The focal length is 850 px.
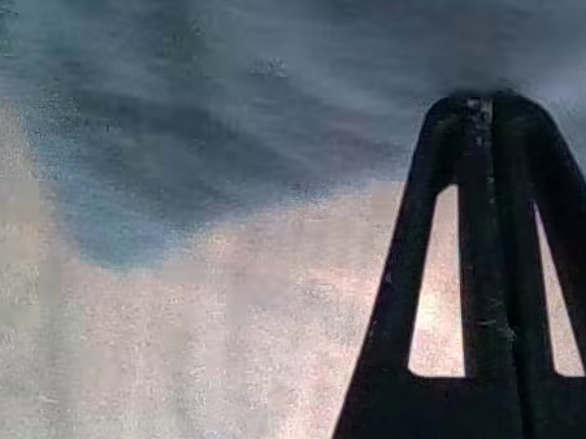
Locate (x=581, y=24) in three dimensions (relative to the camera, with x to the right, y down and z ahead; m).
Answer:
(0.050, -0.034, 0.139)

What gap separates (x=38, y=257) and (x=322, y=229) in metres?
0.07

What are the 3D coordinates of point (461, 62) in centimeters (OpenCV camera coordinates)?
(3.1, -2.8, 14.9)

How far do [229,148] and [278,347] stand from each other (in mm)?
65

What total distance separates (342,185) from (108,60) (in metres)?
0.05

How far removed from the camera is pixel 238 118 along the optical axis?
6.63 inches

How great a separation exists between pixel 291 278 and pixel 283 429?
5.7cm

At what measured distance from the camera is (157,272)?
204mm

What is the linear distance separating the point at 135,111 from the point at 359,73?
45 millimetres

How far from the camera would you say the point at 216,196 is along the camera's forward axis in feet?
0.59

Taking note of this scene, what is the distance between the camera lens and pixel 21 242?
203 mm

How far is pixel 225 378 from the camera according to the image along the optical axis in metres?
0.23

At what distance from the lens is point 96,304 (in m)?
0.21

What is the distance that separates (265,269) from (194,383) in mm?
47

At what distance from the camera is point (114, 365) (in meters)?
0.23

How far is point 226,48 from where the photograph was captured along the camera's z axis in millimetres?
160

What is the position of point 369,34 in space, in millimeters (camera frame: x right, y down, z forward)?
(14, -33, 151)

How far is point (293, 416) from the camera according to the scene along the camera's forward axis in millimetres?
234
